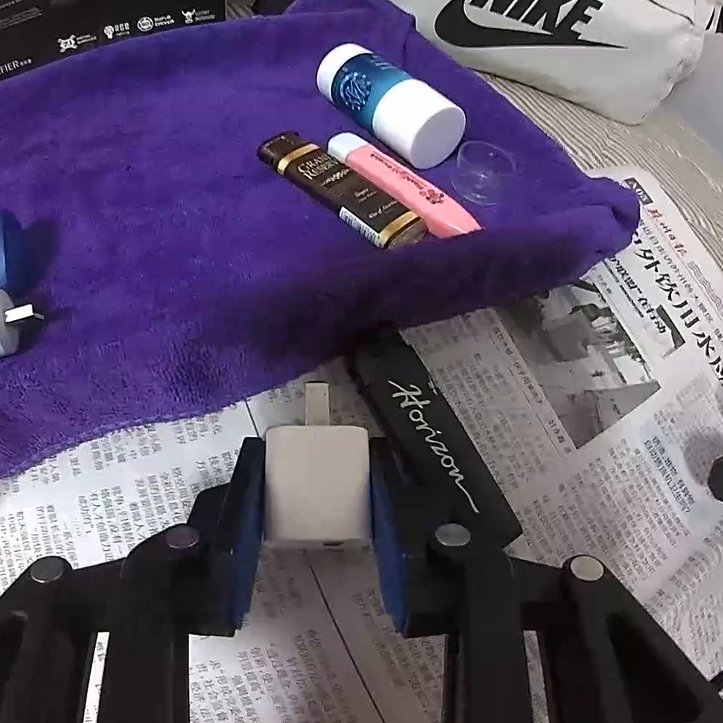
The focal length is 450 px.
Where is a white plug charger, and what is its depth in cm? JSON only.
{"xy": [315, 483], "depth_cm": 10.4}
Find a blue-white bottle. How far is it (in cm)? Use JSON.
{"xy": [387, 96], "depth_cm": 17.9}
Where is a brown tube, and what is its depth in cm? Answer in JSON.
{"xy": [339, 191], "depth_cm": 16.9}
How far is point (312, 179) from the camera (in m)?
0.17
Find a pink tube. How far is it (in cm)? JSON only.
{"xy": [398, 183], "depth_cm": 17.2}
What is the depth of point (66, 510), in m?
0.12
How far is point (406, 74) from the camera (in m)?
0.18
